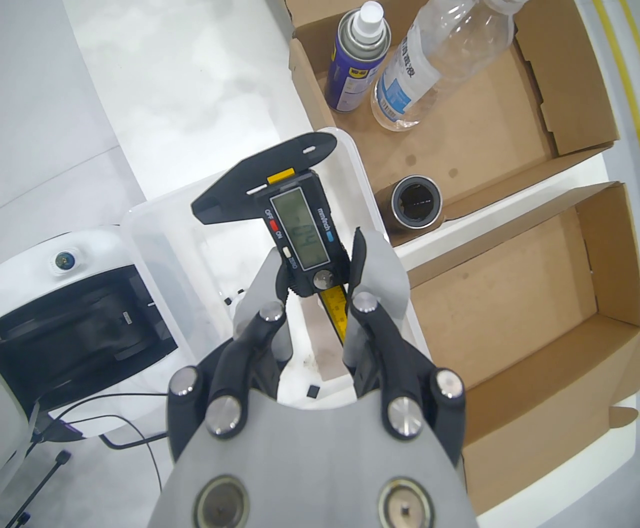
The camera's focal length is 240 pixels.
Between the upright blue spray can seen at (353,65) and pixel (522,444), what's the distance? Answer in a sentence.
Measured in 3D, the distance from the upright blue spray can seen at (353,65) to pixel (522,444) is 50 centimetres.
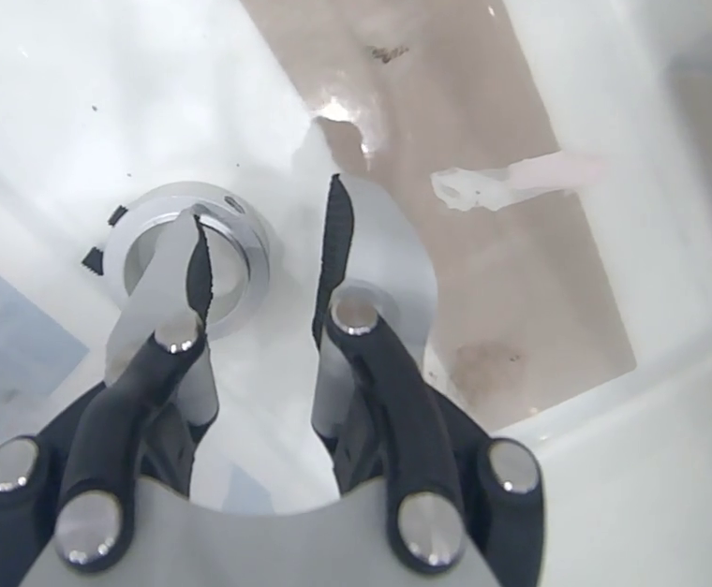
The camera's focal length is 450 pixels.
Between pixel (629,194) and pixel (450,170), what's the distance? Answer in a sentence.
Measured in 3D, the distance from pixel (629,194) to pixel (450,170) is 6 centimetres.
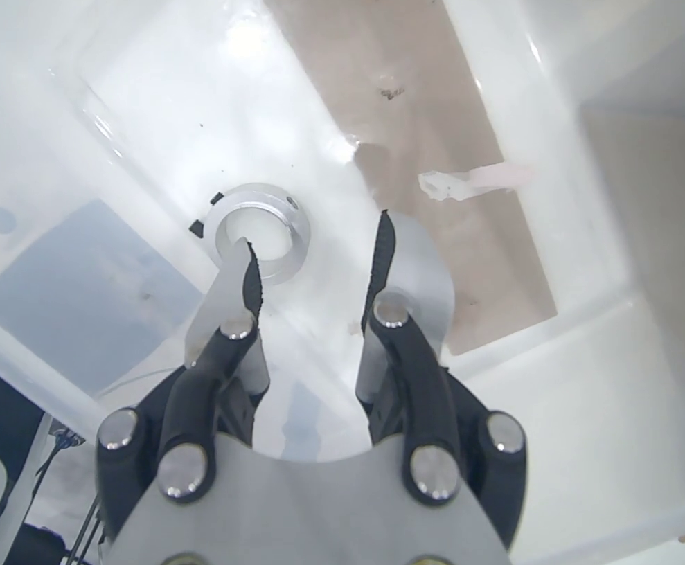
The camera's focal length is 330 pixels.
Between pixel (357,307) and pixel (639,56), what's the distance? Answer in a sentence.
Measured in 3D, the distance from pixel (357,307) to pixel (639,56) is 17 centimetres.
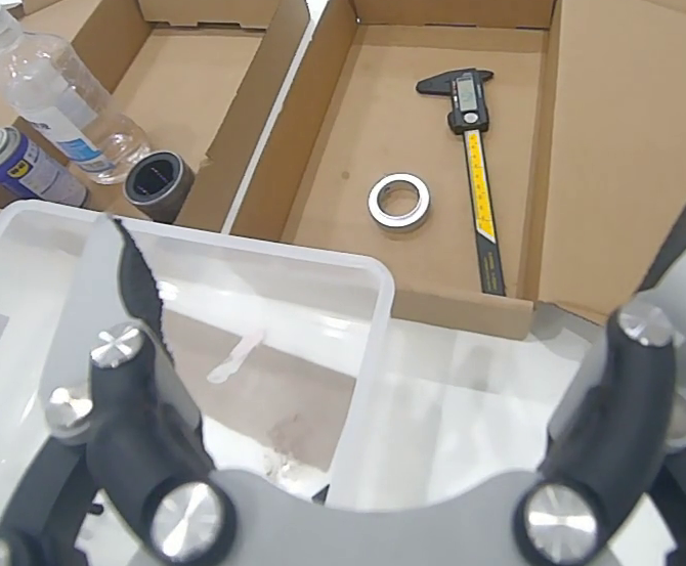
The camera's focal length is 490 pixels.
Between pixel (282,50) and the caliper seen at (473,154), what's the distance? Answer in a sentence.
Measured in 3D, the distance from pixel (282,50) to the caliper seen at (473,154) is 22 centimetres.
